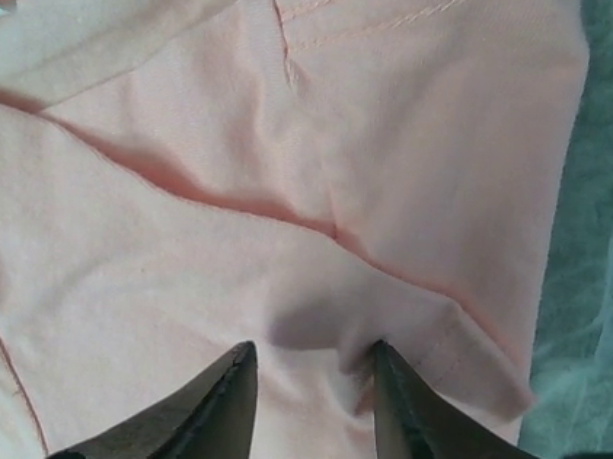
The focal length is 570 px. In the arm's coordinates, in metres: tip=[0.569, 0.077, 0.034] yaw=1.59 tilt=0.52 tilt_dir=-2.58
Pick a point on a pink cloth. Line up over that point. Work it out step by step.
Pink cloth: at (290, 144)
Where the gripper would land: (314, 352)
Error right in the image ≈ -0.006 m
Error up in the image ≈ 0.052 m
Image right, in the arm's axes = (cos(yaw), sin(yaw)) = (cos(1.59), sin(1.59)) = (-0.019, 1.000)
Image up, in the arm's axes = (-sin(yaw), cos(yaw)) = (-1.000, -0.019)
Move = error right * image right + error up * image up = -0.006 * (-0.019, 1.000) + 0.052 * (-1.000, -0.019) = (-0.052, -0.007) m
Target = tip + move = (0.569, 0.077) + (-0.052, -0.007) = (0.517, 0.070) m
Distance to move = sqrt((-0.052)^2 + (-0.007)^2) = 0.052 m
Lined up already (within 0.02 m)? 0.052 >= 0.02, so no
